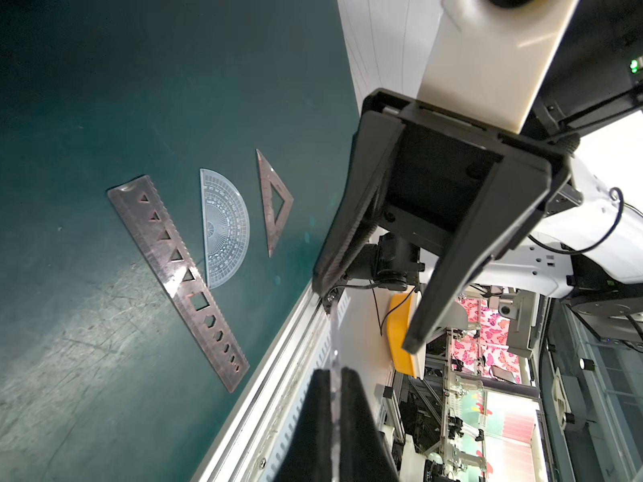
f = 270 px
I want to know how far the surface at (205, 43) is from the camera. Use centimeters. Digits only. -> 25
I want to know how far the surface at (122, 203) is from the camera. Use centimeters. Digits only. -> 20
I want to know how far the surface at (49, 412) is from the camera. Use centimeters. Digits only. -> 17
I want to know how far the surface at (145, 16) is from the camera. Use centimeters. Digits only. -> 21
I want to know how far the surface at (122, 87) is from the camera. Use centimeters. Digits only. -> 20
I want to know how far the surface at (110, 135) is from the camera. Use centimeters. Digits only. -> 19
